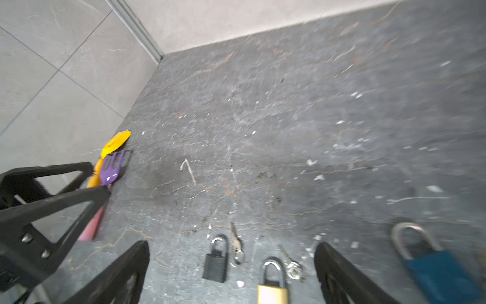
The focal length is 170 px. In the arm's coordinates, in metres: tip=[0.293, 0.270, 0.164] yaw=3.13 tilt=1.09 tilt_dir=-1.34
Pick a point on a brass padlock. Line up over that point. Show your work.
Brass padlock: pixel (270, 295)
Where the gripper would land: (280, 259)
Error right in the image ≈ -0.016 m
Error up in the image ≈ -0.033 m
Image right, in the arm's axes = (cos(yaw), sin(yaw)) = (cos(3.13), sin(3.13)) = (-1.000, 0.012)
Image up, in the arm's axes = (-sin(yaw), cos(yaw)) = (-0.012, -1.000)
Move = error right * image right + error up * image up = -0.016 * (-1.000, 0.012) + (-0.033) * (-0.012, -1.000) = (0.016, 0.033) m
Target = tip + move = (0.293, 0.270) + (0.016, 0.033) = (0.309, 0.303) m
Length of the move = sqrt(0.016^2 + 0.033^2) = 0.037 m
Lined up before moving (within 0.02 m)? 0.037 >= 0.02, so no
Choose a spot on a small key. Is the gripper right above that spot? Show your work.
Small key: pixel (294, 269)
Where the gripper would land: (280, 259)
Error right in the image ≈ 0.014 m
Error up in the image ≈ -0.011 m
Image right, in the arm's axes = (cos(yaw), sin(yaw)) = (cos(3.13), sin(3.13)) = (-1.000, 0.012)
Image up, in the arm's axes = (-sin(yaw), cos(yaw)) = (-0.012, -1.000)
Move = error right * image right + error up * image up = 0.014 * (-1.000, 0.012) + (-0.011) * (-0.012, -1.000) = (-0.014, 0.011) m
Target = tip + move = (0.293, 0.270) + (-0.014, 0.011) = (0.279, 0.281) m
Length of the move = sqrt((-0.014)^2 + 0.011^2) = 0.018 m
Lined up (within 0.02 m)? 0.018 < 0.02, so yes
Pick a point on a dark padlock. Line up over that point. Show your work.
Dark padlock: pixel (216, 260)
Where the gripper would land: (280, 259)
Error right in the image ≈ -0.088 m
Error up in the image ≈ 0.000 m
Image right, in the arm's axes = (cos(yaw), sin(yaw)) = (cos(3.13), sin(3.13)) = (-1.000, 0.012)
Image up, in the arm's axes = (-sin(yaw), cos(yaw)) = (-0.012, -1.000)
Move = error right * image right + error up * image up = -0.088 * (-1.000, 0.012) + 0.000 * (-0.012, -1.000) = (0.088, -0.001) m
Target = tip + move = (0.293, 0.270) + (0.088, -0.001) = (0.381, 0.269) m
Length of the move = sqrt(0.088^2 + (-0.001)^2) = 0.088 m
Lined up before moving (within 0.02 m)? 0.088 >= 0.02, so no
